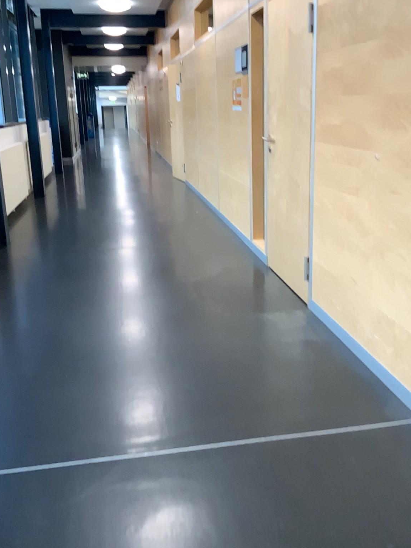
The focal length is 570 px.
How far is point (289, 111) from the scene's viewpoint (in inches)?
151

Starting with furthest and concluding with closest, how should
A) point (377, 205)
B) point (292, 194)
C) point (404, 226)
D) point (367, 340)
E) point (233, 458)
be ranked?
1. point (292, 194)
2. point (367, 340)
3. point (377, 205)
4. point (404, 226)
5. point (233, 458)

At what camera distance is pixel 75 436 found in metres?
2.36

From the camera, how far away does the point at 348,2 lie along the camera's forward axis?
2756 mm

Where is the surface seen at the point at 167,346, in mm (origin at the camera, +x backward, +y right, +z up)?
(-3213, -215, -404)

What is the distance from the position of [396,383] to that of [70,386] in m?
1.52

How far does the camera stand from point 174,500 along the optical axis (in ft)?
6.52

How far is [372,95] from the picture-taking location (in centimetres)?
256

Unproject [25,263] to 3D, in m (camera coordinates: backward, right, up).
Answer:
(-4.86, -1.53, 0.09)

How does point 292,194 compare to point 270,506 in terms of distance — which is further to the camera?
point 292,194

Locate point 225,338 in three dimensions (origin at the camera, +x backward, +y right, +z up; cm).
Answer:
(-331, 12, -37)

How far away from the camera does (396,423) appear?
7.83ft

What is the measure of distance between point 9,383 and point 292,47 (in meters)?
2.71

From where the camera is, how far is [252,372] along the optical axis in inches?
113

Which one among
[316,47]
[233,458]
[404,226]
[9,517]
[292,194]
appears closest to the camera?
[9,517]

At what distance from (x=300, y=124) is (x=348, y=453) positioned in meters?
2.14

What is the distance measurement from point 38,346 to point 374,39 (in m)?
2.37

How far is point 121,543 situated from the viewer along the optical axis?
1823 millimetres

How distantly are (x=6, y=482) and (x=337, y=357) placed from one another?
1.72 metres

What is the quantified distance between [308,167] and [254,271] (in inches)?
51.6

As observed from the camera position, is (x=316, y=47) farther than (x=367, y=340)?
Yes

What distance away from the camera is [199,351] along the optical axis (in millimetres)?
3136

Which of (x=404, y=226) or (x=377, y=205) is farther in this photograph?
(x=377, y=205)
